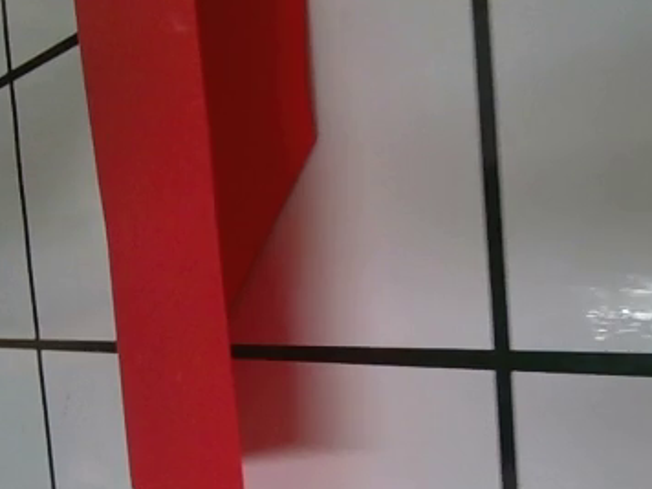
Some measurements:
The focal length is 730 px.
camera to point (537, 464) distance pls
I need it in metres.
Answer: About 0.131 metres.
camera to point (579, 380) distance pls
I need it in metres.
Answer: About 0.125 metres.
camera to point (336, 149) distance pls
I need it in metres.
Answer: About 0.164 metres.
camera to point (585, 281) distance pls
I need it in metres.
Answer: About 0.125 metres.
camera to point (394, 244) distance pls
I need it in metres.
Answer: About 0.154 metres.
